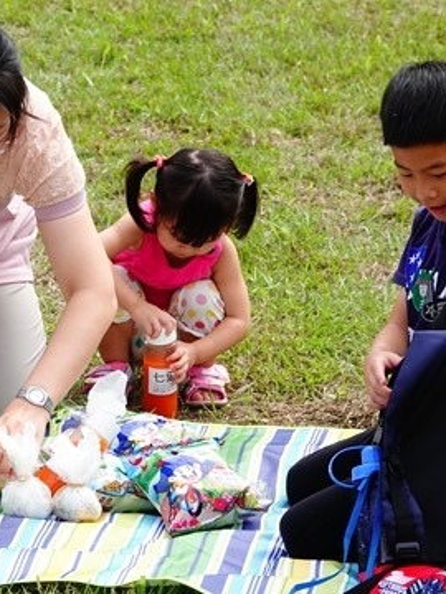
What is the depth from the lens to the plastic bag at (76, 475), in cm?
360.7
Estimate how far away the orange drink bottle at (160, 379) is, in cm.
423.0
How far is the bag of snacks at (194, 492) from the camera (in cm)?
353.5
